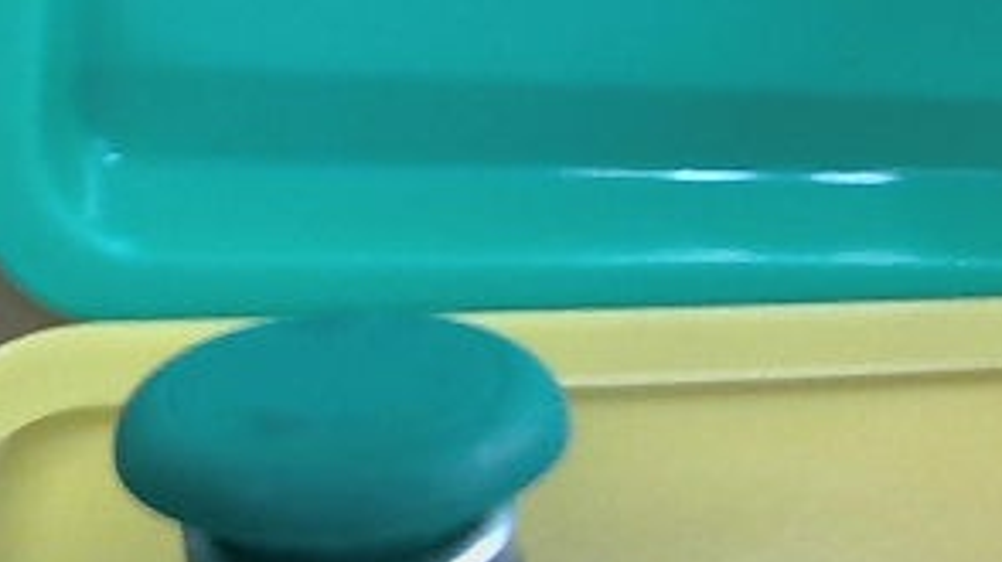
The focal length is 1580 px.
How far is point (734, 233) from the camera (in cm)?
30.2
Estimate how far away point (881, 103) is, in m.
0.330
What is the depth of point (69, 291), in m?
0.262
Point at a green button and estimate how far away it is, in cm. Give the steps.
Location: (328, 444)
Edge pixels: (117, 451), (560, 451)
Size in the image = 560 - 117 = 443 px
Physical size ≈ 4.1 cm
Depth = focal length · physical size / size in the image = 1580 · 4.1 / 443 = 14.6 cm
